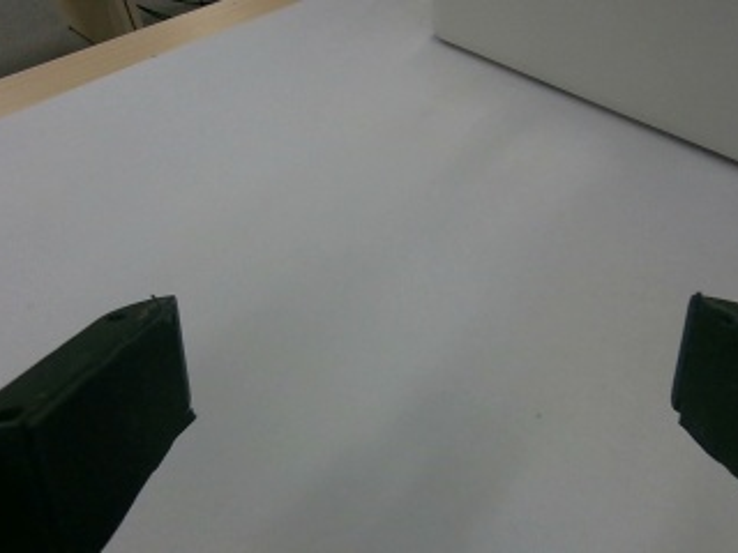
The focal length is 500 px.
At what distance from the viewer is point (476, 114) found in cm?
32.7

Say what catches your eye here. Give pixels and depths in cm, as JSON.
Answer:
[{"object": "white bin", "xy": [649, 70], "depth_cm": 28.4}]

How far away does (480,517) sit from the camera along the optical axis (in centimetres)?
16.8

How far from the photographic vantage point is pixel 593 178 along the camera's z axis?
284 mm

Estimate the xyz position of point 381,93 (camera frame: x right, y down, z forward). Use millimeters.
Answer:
(9, -126, 343)

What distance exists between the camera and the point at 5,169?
11.43 inches

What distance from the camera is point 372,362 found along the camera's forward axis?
0.208m

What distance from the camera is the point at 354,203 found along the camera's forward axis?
27.1 centimetres

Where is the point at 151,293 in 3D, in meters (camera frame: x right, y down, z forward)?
(-0.099, 0.008, 0.232)

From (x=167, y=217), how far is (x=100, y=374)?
0.700 ft

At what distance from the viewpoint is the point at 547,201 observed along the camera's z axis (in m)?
0.272

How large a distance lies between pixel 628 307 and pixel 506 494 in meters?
0.108

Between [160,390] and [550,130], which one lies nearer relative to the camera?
[160,390]

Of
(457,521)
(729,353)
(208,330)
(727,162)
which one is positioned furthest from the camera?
(727,162)

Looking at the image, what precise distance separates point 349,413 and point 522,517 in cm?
7.1

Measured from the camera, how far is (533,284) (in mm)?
234

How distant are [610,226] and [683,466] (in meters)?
0.126

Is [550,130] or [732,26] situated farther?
[550,130]
